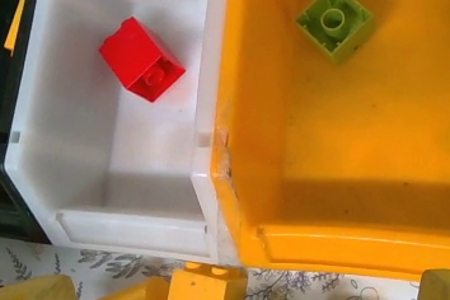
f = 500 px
Prompt: If a cover slid in from the right edge of the image, would the sorted red lego near [141, 59] be hidden after or before the green lego near [333, 20]?
Response: After

Prompt: If something struck the green lego near [333, 20] on its left as seen in the photo, would the green lego near [333, 20] move toward the middle or the edge of the frame?
Response: The edge

Prompt: If someone blew on the sorted red lego near [141, 59] from the side facing the middle of the photo, which way would it drift in the image, right or left?
Response: Left

